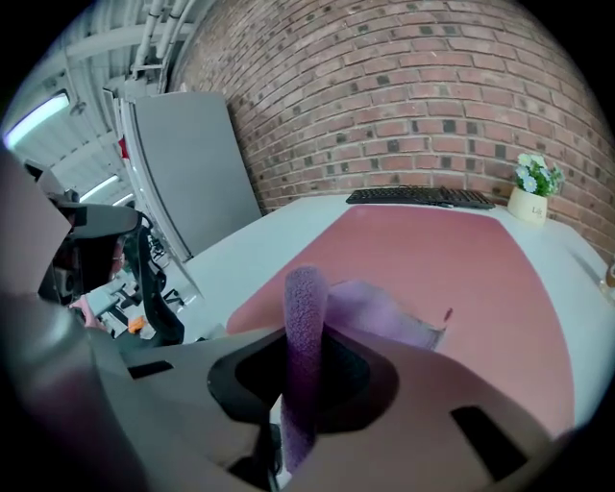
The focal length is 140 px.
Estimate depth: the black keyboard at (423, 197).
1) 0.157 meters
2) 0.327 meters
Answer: 2) 0.327 meters
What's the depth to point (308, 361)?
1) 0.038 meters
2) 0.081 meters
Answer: 2) 0.081 meters
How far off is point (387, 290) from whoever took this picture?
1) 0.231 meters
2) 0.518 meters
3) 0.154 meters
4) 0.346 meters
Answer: 3) 0.154 meters
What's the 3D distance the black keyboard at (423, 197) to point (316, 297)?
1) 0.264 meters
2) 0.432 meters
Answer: 2) 0.432 meters
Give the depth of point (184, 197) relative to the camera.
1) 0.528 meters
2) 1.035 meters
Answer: 1) 0.528 meters
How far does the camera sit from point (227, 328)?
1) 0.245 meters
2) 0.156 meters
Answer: 2) 0.156 meters
